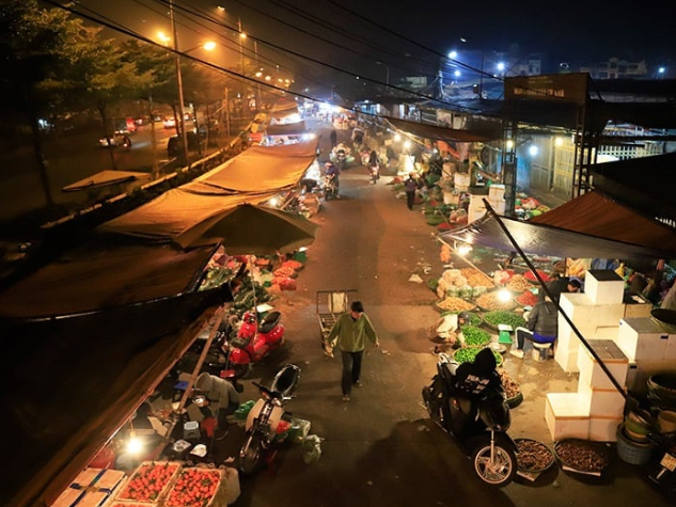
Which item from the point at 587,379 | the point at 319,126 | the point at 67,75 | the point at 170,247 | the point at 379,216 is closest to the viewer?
the point at 587,379

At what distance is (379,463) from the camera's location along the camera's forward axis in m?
6.71

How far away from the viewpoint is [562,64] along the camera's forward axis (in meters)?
74.2

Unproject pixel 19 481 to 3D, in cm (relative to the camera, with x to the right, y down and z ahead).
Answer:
(-174, 125, 287)

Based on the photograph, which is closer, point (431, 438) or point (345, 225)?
point (431, 438)

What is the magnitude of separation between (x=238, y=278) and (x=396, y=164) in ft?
94.9

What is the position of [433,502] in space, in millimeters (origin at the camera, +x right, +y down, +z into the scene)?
(1133, 2957, 6018)

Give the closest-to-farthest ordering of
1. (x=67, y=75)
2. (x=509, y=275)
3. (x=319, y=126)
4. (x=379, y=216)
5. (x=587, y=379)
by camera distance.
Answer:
(x=587, y=379) < (x=509, y=275) < (x=67, y=75) < (x=379, y=216) < (x=319, y=126)

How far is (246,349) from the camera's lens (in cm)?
919

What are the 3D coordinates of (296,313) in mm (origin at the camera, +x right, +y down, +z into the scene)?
(-955, 1380, 11806)

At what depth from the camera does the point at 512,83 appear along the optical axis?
15.5 m

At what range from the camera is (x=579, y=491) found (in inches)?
237

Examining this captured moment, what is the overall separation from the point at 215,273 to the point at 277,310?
1640 millimetres

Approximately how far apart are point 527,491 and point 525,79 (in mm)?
12489

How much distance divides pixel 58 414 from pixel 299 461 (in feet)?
12.8

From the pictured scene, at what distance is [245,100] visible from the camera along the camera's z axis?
68.9 meters

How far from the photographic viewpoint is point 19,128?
102 ft

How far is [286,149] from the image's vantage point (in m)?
20.6

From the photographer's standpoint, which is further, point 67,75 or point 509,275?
point 67,75

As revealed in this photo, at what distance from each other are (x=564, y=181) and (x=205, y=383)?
566 inches

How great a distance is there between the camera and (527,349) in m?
9.31

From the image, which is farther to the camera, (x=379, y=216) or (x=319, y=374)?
(x=379, y=216)

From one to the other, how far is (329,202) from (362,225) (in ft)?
15.1
